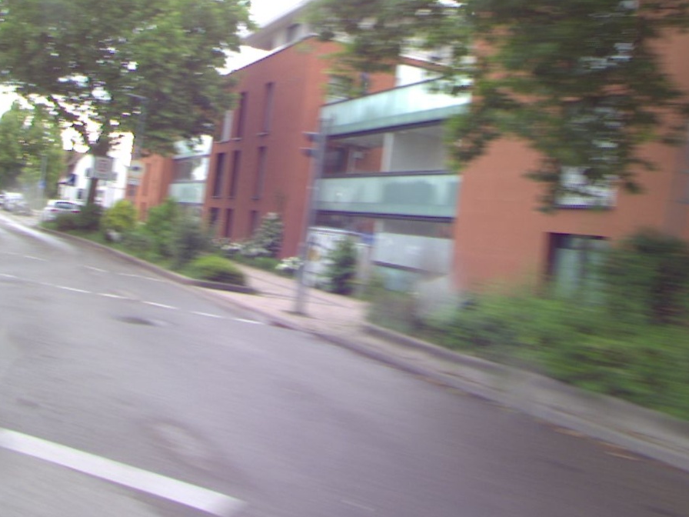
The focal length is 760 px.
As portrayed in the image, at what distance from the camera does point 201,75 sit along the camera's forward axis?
2707 centimetres

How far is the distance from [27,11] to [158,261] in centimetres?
1190

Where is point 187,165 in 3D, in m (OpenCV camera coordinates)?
(-11.16, -6.29, 52.38)

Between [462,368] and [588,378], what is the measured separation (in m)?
1.40

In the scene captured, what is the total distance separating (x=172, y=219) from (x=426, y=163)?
10068 mm

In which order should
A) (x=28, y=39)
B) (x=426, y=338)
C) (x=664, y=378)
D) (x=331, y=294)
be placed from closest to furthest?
(x=664, y=378), (x=426, y=338), (x=331, y=294), (x=28, y=39)

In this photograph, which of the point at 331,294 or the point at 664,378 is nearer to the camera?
the point at 664,378

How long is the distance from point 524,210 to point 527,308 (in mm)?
10138

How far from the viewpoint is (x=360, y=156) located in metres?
31.8

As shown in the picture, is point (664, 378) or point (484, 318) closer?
point (664, 378)

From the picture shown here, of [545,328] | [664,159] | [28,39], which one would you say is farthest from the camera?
[28,39]

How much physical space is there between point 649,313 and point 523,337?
3.89 feet

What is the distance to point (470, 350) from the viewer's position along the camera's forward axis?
28.1ft

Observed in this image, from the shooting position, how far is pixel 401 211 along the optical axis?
24840mm

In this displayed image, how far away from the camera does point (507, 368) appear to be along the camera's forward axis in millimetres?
7600

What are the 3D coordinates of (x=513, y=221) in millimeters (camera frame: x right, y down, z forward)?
(3990, -867, 18775)

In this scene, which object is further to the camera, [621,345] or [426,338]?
[426,338]

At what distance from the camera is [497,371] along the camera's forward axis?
7964 millimetres

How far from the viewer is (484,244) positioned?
775 inches

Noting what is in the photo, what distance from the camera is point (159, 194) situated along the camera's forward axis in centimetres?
5161

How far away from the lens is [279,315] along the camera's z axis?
12059 mm

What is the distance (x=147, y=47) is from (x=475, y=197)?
1241 cm

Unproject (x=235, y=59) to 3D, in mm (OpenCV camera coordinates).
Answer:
(-4218, -7382, 28597)
